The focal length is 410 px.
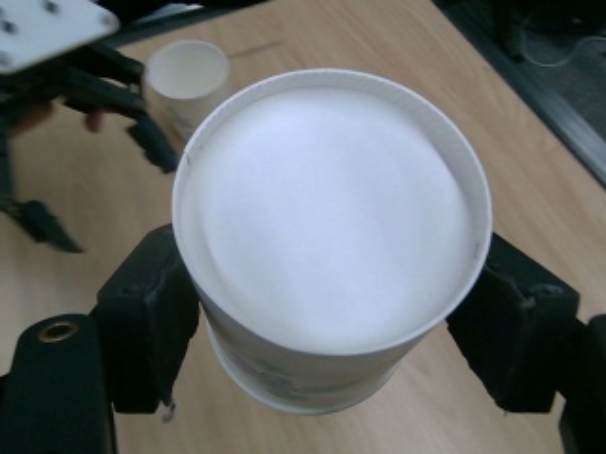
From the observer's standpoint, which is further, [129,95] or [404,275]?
[129,95]

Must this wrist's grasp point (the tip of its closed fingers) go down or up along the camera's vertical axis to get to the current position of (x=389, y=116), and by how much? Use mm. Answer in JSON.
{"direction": "up", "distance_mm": 30}

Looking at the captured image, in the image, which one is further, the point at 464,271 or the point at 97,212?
the point at 97,212

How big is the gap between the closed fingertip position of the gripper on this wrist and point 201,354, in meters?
0.263

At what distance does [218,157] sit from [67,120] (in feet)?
1.486

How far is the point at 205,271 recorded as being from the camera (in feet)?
0.245

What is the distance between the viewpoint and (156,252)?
79mm

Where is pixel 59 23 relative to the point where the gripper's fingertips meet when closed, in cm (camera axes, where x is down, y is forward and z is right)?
(-10.3, 7.5, -11.9)

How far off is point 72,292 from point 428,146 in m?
0.369

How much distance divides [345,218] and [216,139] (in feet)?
0.103

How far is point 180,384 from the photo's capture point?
329 mm

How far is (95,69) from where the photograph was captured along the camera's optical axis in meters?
0.253

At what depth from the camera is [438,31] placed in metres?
0.512

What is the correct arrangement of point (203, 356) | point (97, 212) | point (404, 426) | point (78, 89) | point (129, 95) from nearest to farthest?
point (78, 89) < point (129, 95) < point (404, 426) < point (203, 356) < point (97, 212)

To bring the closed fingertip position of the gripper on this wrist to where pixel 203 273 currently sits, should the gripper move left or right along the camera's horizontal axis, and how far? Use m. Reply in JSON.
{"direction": "left", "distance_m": 0.021}

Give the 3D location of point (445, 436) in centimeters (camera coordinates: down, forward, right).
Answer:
(15.9, 31.6, 10.8)

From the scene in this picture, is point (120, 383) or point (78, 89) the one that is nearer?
point (120, 383)

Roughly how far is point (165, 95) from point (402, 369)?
320 millimetres

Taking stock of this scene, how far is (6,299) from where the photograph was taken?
35.7 centimetres

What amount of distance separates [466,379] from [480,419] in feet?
0.097

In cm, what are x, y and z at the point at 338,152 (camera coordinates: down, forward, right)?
(-1.6, 8.6, 0.7)

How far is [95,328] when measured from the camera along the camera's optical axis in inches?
2.57

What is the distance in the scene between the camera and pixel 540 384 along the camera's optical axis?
76 mm

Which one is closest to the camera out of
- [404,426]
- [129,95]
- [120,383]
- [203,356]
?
[120,383]

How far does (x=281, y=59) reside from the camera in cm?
49.1

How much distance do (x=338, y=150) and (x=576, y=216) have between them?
40.3 centimetres

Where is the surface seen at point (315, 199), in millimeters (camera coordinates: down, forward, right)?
(-5, 82, 2)
